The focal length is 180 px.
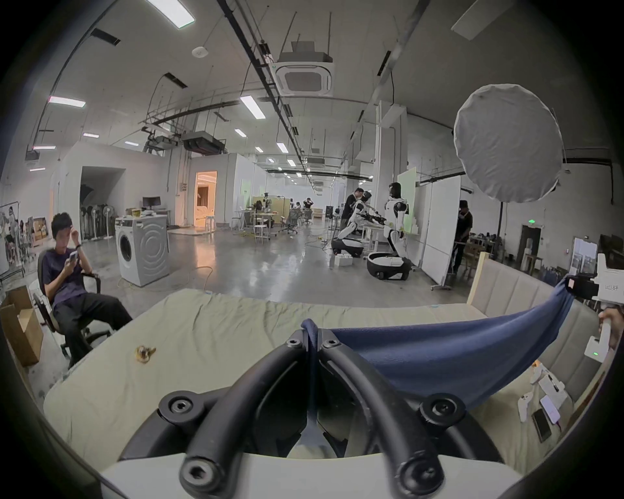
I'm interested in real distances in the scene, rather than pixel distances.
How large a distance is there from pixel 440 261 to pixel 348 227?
198.9cm

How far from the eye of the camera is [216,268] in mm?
2694

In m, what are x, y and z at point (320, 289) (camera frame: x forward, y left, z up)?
(2.346, -0.104, -0.500)

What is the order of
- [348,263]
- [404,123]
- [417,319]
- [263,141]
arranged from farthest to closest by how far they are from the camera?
[263,141]
[404,123]
[348,263]
[417,319]

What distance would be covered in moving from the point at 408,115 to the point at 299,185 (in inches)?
208.36

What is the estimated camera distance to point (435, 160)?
6.012 metres

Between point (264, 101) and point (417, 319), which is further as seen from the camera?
point (264, 101)

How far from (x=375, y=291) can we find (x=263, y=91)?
4900 mm

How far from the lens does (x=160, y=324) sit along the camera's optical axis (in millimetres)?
589

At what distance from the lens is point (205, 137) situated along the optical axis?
189.02 inches

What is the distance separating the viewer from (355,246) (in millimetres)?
3832

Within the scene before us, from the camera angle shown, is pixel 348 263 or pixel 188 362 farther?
pixel 348 263

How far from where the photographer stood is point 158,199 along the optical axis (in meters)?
5.229

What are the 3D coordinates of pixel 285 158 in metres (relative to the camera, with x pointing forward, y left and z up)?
(7.049, 1.111, 3.859)

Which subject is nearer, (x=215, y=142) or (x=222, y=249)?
(x=222, y=249)

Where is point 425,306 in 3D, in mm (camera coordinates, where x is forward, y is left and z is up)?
(975, -697, -349)

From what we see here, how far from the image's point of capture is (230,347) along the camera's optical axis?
57.6 centimetres

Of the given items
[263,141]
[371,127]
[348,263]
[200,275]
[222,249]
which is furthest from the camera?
[263,141]

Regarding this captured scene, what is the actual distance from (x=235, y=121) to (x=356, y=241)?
20.968ft

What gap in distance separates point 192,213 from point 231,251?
13.205ft

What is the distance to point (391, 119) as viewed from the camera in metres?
3.496

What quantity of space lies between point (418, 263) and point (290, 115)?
6.608 m

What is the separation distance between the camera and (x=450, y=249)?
220.8cm
